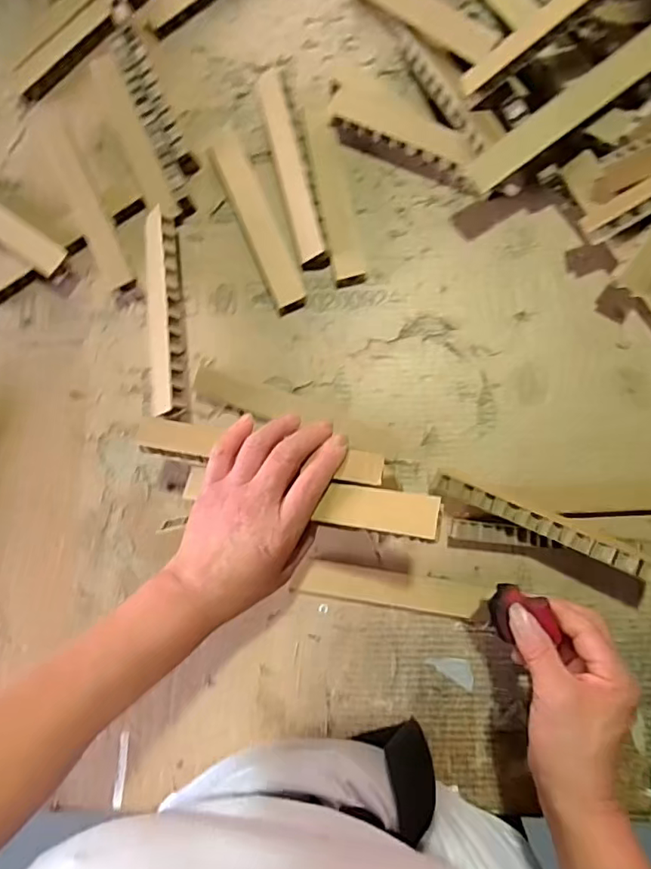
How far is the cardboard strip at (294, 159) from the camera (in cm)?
52.9
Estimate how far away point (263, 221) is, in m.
0.53
